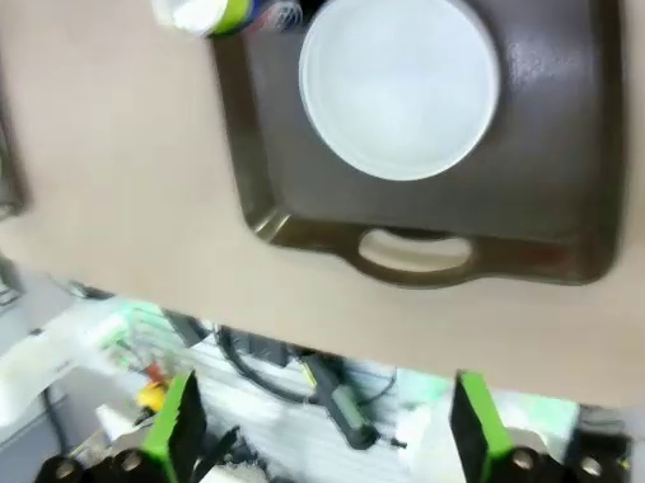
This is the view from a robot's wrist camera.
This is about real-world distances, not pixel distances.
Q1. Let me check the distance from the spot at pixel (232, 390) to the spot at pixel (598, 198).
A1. A straight line from the spot at pixel (232, 390) to the spot at pixel (598, 198) would be 749 mm long.

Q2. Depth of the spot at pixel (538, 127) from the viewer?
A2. Along the camera's viewing axis, the spot at pixel (538, 127) is 258 mm out.

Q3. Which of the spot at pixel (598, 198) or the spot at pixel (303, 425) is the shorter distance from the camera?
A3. Between the spot at pixel (598, 198) and the spot at pixel (303, 425), the lens is nearest to the spot at pixel (598, 198).

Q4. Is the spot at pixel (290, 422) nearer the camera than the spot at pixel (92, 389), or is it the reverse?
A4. Comparing the spot at pixel (290, 422) and the spot at pixel (92, 389), the smaller distance from the camera belongs to the spot at pixel (290, 422).

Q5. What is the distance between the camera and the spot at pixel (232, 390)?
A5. In camera coordinates, the spot at pixel (232, 390) has a depth of 839 mm.

